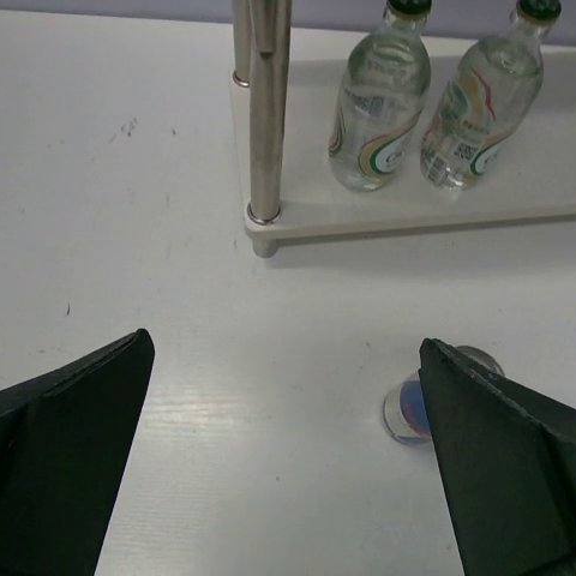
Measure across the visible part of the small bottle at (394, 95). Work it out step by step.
Actual size ~ 6.2 cm
Endpoints: (342, 82), (424, 103)
Size in the image = sqrt((424 - 342)**2 + (103 - 82)**2) = 85 px
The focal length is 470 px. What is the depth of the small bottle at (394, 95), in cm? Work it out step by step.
Distance from the camera = focal length * actual size / size in the image = 470 * 6.2 / 85 = 34.3 cm
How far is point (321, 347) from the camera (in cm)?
43.6
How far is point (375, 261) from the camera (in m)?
0.475
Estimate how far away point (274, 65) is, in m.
0.260
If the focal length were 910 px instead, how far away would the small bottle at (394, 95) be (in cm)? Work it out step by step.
Distance from the camera = focal length * actual size / size in the image = 910 * 6.2 / 85 = 66.4 cm
